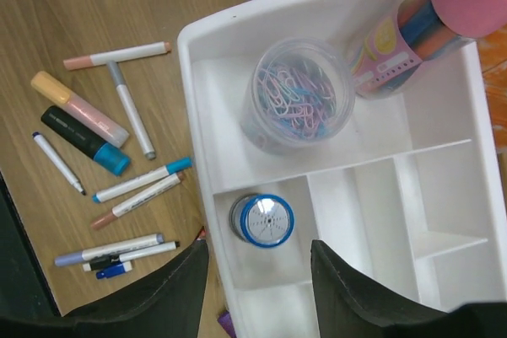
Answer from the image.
Prompt: Is the white tray at (400, 193) positioned to the left or right of the gripper in this frame?
Response: Right

Prompt: Is the blue-capped marker at (119, 269) less than 0.1 m away from the gripper tips or not? Reply YES or NO.
Response: NO

Prompt: Figure out whether the highlighter at (44, 82) lies left or right of the hand.
Response: Left

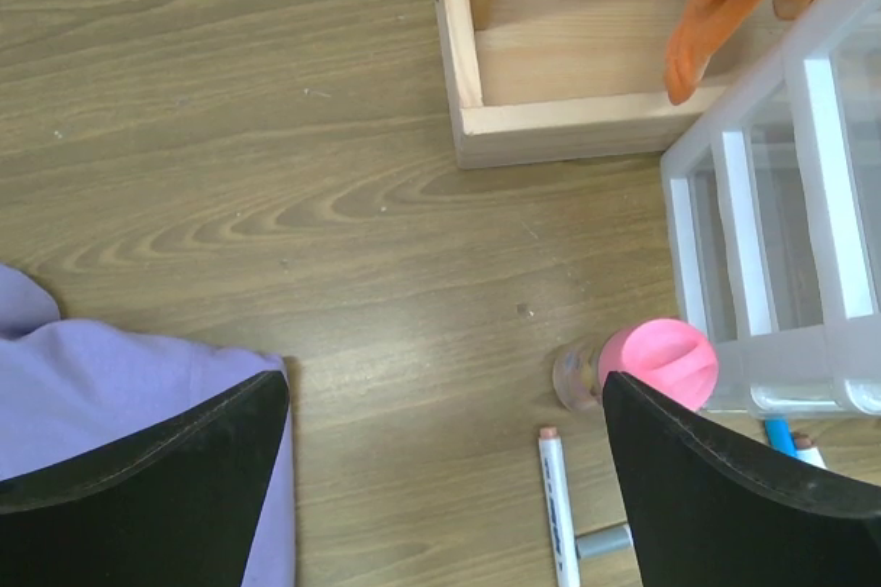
Prompt: Is the pink-ended pen at (552, 450) positioned to the left or right of the gripper in this frame?
Response: Right

Prompt: Figure out whether the purple cloth at (107, 381) lies left or right of the hand.
Response: Left

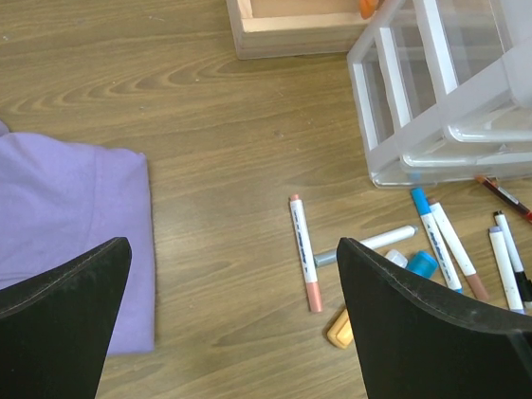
Prompt: Is the orange-pink marker at (301, 231) positioned to the left or right of the gripper in this frame?
Response: Right

Prompt: Figure out whether the white pen at (499, 246) lies left or right of the hand.
Response: Right

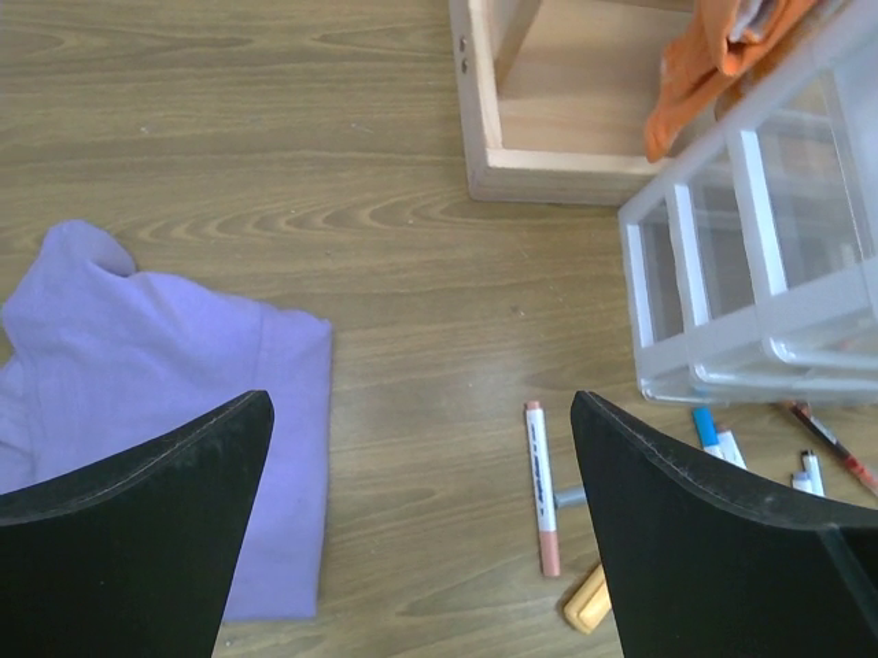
Prompt: Is the pink-ended white pen at (546, 524) positioned to the left or right of the gripper in this frame?
Response: Right

Prompt: Figure out whether the purple cloth at (126, 352) lies left or right of the hand.
Response: Left

